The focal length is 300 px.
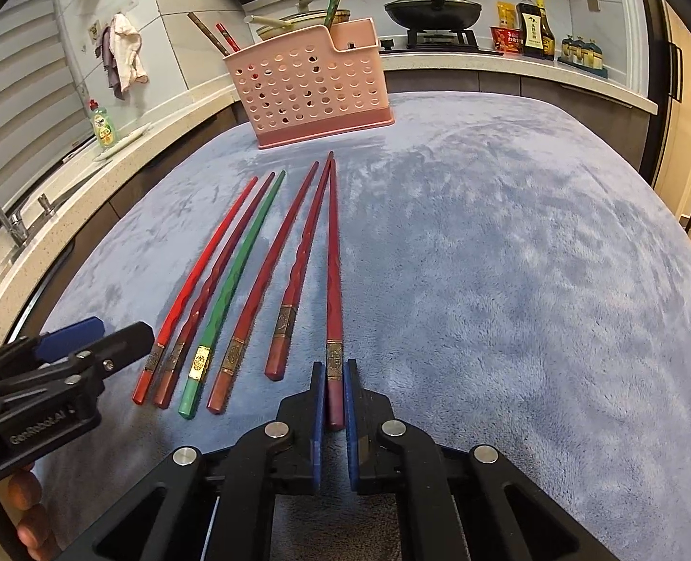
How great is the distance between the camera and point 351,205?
21.1cm

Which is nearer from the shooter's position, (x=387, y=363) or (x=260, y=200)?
(x=387, y=363)

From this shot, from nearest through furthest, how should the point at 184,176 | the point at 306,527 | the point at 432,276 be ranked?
the point at 306,527 < the point at 432,276 < the point at 184,176

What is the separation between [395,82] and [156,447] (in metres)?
0.822

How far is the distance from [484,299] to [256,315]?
118 mm

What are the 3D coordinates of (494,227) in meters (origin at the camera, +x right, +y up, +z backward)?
(0.091, 0.033, -0.164)

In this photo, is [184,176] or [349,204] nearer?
[349,204]

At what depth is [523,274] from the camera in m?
0.136

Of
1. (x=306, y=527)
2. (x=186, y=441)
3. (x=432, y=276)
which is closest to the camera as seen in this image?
(x=306, y=527)

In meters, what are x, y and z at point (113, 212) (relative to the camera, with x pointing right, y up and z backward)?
(-0.411, 0.130, -0.401)

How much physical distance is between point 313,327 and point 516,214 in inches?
5.77

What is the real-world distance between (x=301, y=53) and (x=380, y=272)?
0.285 meters

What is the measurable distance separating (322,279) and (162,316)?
0.116 m

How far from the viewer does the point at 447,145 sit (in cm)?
25.8

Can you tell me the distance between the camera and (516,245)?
0.150m

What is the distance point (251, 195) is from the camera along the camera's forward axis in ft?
0.870

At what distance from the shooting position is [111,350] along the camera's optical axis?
0.345 ft

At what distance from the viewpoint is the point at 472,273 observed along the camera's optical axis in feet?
0.473

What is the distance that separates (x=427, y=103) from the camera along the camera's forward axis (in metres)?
0.380

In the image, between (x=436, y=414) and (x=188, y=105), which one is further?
(x=188, y=105)

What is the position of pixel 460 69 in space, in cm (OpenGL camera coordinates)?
(29.1, 53.4, -56.9)

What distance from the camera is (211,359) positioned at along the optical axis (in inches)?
5.56

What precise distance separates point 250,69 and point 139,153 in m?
0.311
